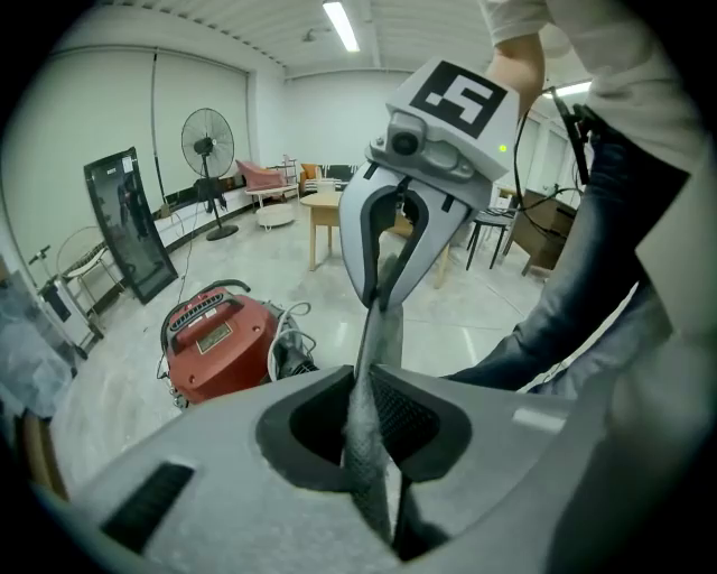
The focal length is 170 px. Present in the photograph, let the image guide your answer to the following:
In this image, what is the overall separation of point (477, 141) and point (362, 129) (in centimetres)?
396.3

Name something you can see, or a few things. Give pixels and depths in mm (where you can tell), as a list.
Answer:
- standing fan (206, 141)
- dark panel (123, 224)
- red vacuum cleaner (217, 335): 214 mm

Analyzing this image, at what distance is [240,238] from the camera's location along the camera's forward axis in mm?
1591

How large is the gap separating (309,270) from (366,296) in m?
1.08

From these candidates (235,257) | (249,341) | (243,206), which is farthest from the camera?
(243,206)

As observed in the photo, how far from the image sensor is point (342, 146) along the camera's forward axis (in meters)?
2.96

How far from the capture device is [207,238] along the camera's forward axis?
5.186ft

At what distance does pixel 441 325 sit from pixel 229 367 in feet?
2.90

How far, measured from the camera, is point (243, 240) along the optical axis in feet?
5.07

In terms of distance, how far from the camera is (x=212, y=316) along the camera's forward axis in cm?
23.2

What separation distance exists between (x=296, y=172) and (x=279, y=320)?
13.069 ft

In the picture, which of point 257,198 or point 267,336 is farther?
point 257,198

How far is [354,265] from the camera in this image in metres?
0.13

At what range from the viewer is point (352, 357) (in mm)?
672

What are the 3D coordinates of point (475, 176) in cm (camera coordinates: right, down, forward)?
(8.5, -7.6, 9.6)

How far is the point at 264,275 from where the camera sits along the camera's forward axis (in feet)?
3.56

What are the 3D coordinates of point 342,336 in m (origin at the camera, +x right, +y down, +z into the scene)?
(-0.073, 0.256, 0.747)

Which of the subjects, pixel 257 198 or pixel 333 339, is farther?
pixel 257 198
